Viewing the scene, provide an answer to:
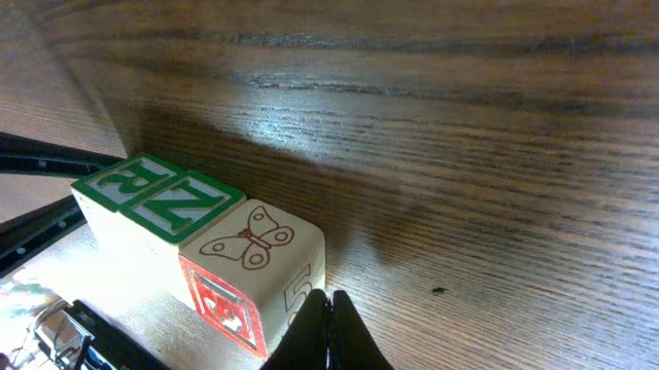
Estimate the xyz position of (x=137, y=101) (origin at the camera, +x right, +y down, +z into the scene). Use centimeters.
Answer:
(-7.1, -3.1, 12.4)

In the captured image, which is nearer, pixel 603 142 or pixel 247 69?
pixel 603 142

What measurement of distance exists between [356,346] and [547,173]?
0.047 m

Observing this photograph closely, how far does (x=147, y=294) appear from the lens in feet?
0.819

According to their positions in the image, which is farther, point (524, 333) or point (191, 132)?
point (191, 132)

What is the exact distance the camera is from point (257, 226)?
3.95 inches

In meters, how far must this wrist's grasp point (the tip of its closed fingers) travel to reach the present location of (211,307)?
0.034

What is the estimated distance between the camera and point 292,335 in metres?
0.066

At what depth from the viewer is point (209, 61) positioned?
93mm

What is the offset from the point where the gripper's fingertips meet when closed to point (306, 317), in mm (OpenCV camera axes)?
(-4, -5, -20)

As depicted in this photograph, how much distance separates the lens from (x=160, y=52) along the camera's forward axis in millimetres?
103

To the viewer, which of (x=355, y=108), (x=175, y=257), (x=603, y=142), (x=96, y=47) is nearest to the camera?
(x=603, y=142)

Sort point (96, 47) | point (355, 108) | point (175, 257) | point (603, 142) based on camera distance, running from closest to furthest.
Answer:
point (603, 142), point (355, 108), point (175, 257), point (96, 47)

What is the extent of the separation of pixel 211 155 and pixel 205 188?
1.2 cm

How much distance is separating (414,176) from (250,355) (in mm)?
165

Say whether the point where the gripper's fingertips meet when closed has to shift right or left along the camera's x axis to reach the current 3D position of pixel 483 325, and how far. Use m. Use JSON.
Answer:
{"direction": "right", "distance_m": 0.040}

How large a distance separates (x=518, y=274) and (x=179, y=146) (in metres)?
0.114

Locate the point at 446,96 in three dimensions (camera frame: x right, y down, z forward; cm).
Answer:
(2.3, -1.7, 6.3)

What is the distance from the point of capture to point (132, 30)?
0.343ft

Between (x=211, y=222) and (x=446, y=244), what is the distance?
6.7 cm

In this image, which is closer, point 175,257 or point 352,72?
point 352,72

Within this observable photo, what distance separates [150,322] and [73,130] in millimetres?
191

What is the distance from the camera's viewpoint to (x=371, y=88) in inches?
2.76

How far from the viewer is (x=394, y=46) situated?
0.063 metres

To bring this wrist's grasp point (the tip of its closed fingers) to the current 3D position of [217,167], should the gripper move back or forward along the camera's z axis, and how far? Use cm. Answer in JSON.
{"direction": "forward", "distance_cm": 2.1}

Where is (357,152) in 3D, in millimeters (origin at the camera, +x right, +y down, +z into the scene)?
(7, -8, 80)

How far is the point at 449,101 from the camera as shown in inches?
2.47
